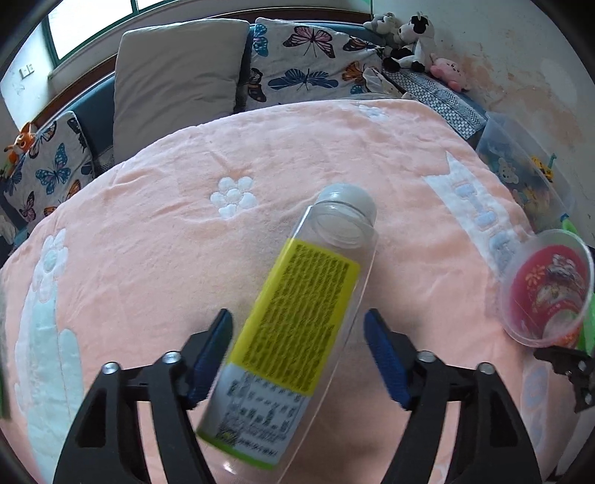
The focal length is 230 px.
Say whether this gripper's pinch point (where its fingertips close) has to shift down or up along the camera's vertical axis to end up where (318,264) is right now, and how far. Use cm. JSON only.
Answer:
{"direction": "up", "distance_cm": 3.0}

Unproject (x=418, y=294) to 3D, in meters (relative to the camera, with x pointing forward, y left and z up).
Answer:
(0.146, -0.087, -0.029)

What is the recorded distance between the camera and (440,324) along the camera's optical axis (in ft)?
0.445

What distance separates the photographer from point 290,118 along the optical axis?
23.6cm

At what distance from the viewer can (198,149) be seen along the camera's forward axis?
0.213m

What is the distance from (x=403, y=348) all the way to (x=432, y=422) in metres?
0.038

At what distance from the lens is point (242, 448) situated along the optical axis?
2.41 inches

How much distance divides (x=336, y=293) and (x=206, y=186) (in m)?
0.156

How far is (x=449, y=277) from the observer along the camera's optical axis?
15.2cm

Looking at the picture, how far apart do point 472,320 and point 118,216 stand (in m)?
0.331

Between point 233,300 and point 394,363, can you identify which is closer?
point 394,363

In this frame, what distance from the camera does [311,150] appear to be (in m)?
0.209

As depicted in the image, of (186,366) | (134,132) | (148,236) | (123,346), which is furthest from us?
(134,132)

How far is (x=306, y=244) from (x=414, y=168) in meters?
0.177

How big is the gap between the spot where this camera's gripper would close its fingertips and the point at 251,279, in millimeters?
40

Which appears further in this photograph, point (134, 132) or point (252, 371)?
point (134, 132)

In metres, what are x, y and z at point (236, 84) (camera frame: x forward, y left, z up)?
(0.668, 0.225, 0.635)

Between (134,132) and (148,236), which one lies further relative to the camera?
(134,132)

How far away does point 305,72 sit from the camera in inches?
26.35

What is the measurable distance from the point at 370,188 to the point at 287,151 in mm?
87

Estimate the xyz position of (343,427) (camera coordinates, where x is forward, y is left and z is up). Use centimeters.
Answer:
(10.8, -2.8, -10.6)

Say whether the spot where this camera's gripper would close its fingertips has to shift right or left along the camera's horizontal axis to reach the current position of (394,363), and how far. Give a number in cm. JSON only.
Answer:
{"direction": "right", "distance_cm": 3.7}

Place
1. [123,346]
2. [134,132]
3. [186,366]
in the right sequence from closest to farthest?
1. [186,366]
2. [123,346]
3. [134,132]

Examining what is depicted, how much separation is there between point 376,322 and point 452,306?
0.303 ft

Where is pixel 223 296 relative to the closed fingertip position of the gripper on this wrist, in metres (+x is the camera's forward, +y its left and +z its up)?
(0.015, 0.048, 0.006)

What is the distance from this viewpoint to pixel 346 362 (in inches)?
5.00

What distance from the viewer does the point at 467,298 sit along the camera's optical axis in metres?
0.143
